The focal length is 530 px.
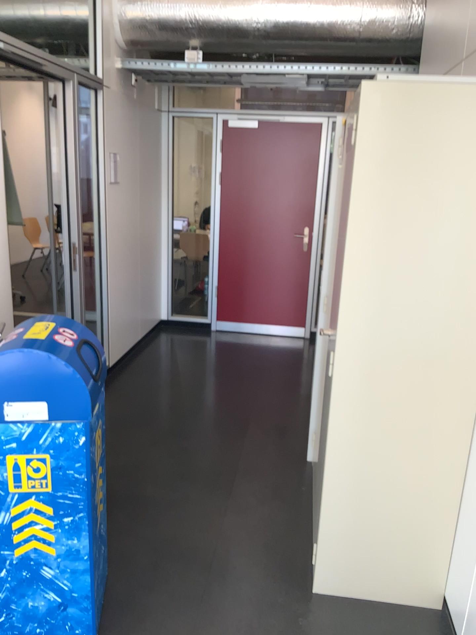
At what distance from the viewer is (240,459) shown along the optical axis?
3086 mm

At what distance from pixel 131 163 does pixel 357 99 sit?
10.2 feet

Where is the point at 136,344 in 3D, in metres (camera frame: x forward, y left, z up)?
(4.88, 0.94, -0.27)

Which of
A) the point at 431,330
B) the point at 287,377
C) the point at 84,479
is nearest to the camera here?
the point at 84,479

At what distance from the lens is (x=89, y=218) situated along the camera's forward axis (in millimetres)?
3898

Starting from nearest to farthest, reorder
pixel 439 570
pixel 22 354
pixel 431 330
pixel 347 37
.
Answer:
pixel 22 354
pixel 431 330
pixel 439 570
pixel 347 37

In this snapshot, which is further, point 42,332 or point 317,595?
point 317,595

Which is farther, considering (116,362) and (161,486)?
(116,362)

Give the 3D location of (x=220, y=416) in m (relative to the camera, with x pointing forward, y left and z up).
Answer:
(3.62, 0.12, -0.68)

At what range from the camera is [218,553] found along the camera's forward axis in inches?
91.2

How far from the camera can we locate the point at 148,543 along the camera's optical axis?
2.36m

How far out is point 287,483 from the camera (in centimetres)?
286

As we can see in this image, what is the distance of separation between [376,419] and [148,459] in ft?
5.16

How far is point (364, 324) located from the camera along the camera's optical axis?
185 cm

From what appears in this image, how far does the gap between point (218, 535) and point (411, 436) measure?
1038mm

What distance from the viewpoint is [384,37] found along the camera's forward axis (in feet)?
11.9

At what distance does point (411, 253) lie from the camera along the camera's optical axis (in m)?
1.77

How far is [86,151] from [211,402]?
6.50 feet

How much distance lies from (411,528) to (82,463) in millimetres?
1242

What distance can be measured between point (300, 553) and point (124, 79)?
11.9 feet

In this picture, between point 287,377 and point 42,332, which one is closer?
point 42,332

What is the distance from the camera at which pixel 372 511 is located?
2.02 meters

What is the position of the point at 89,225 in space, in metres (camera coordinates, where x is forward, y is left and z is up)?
(3.90, 1.09, 0.66)
